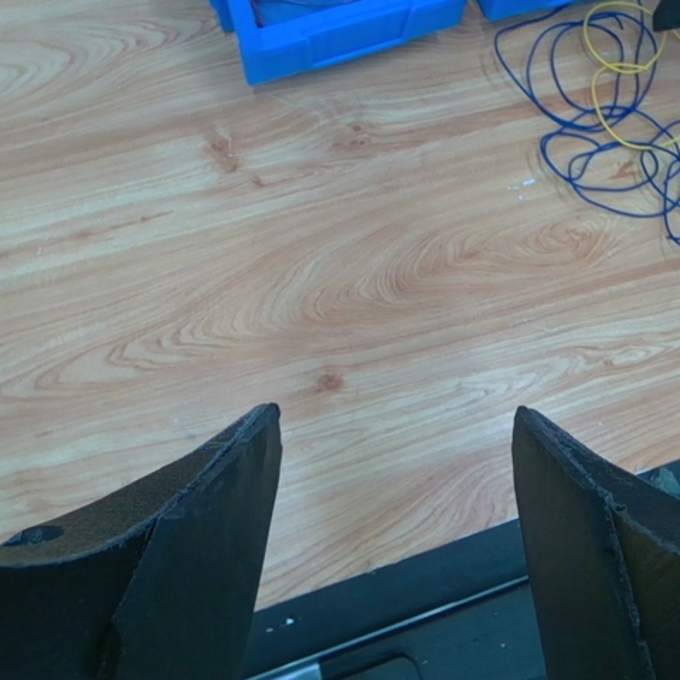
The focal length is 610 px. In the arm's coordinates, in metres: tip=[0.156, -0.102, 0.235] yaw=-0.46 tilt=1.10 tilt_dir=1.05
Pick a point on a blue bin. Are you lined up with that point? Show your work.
Blue bin: pixel (313, 36)
Going straight down, the gripper lands at: (352, 456)
Error right in the image ~ -0.034 m
Error up in the image ~ 0.252 m
Image right, in the arm's axes = (cos(yaw), sin(yaw)) = (cos(-0.46), sin(-0.46)) = (0.896, -0.444)
Image up, in the arm's axes = (-sin(yaw), cos(yaw)) = (0.444, 0.896)
Move = error right * image right + error up * image up = -0.034 * (0.896, -0.444) + 0.252 * (0.444, 0.896) = (0.081, 0.241) m
Target = tip + move = (0.156, -0.102) + (0.081, 0.241) = (0.237, 0.139) m
Length of the move = sqrt(0.081**2 + 0.241**2) = 0.254 m
Lined up (within 0.02 m)? 0.254 >= 0.02, so no
